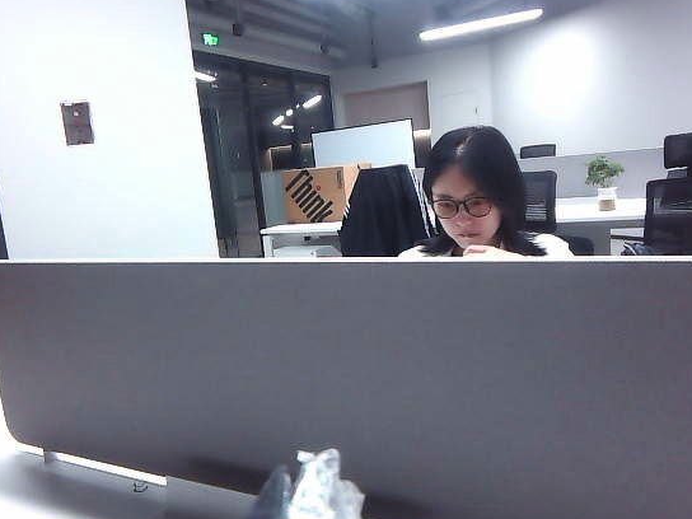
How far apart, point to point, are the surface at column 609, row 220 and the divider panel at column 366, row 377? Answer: 10.1 ft.
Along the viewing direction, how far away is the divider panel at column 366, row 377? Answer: 2.1 ft.
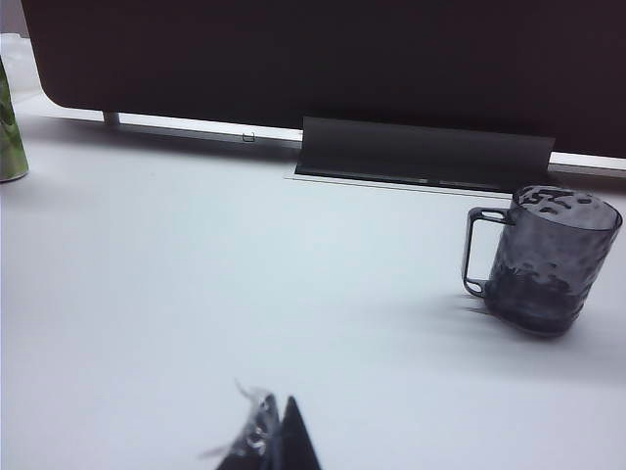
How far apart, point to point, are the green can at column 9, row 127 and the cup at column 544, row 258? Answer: 1.8 ft.
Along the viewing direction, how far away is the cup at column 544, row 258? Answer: 1.1 ft.
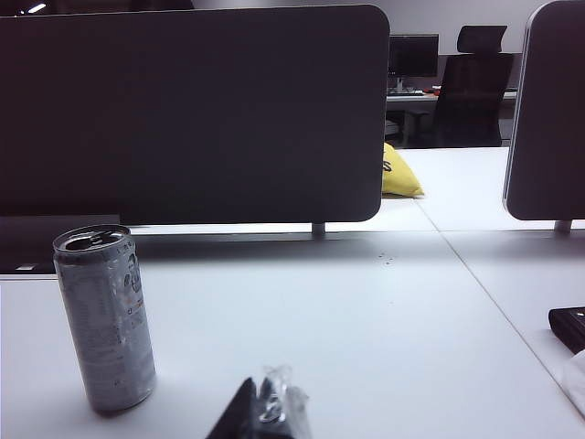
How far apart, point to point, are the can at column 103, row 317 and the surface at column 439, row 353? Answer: 1.0 ft.
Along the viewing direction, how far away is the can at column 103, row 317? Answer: 1.0 ft.
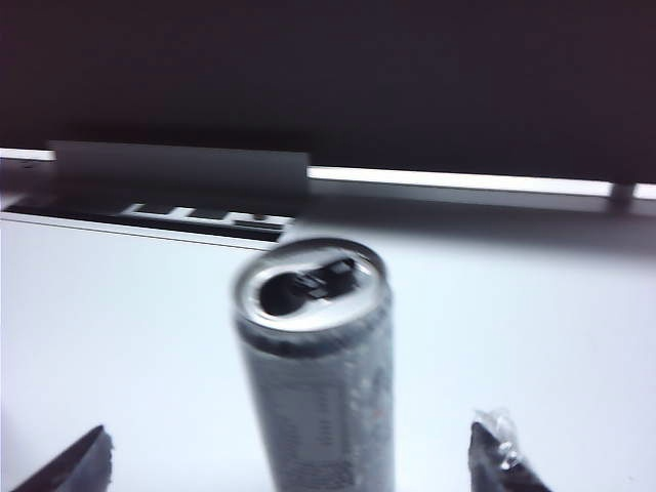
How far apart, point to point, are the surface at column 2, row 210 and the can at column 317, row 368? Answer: 2.0 ft.
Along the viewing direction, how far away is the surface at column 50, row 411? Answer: 1.0 ft.
